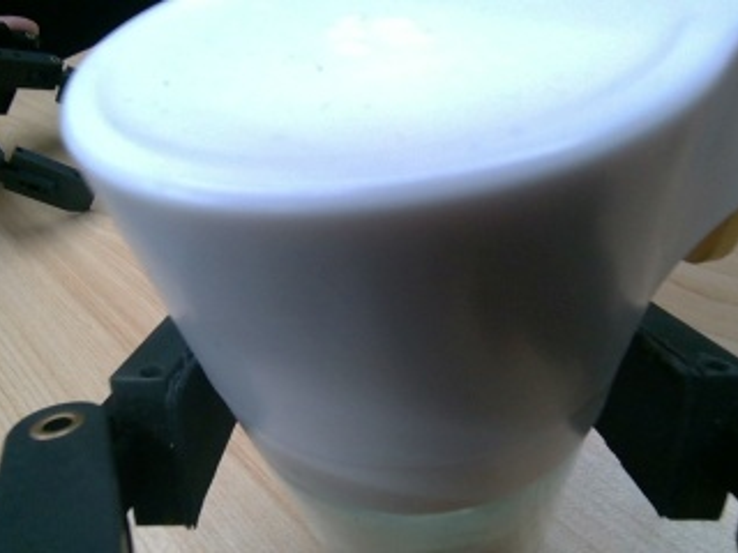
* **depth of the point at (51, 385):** 217 millimeters
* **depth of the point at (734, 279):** 183 millimeters
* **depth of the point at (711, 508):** 73 millimeters
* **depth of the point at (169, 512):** 70 millimeters
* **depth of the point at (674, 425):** 70 millimeters
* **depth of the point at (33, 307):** 255 millimeters
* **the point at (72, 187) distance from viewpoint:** 303 millimeters
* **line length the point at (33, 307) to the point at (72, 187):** 86 millimeters
